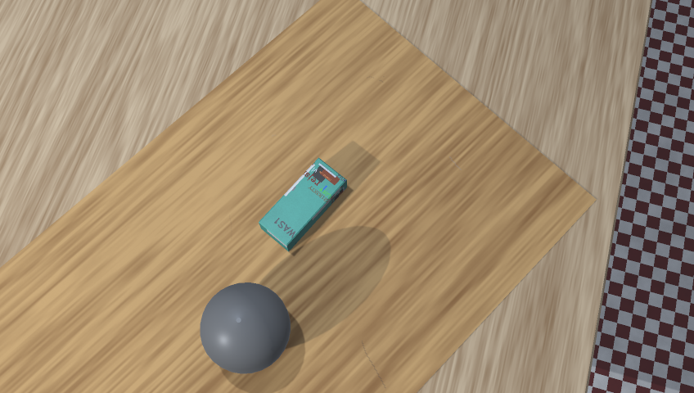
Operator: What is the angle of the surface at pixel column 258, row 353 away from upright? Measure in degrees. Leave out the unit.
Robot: 40
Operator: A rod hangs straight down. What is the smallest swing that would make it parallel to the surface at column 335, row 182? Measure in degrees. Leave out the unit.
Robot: 89
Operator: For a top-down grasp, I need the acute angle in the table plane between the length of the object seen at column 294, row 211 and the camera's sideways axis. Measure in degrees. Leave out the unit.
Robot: 50
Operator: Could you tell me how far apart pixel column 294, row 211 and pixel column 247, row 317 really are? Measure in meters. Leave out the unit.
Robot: 0.091
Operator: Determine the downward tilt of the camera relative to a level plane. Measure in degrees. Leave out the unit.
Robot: 71
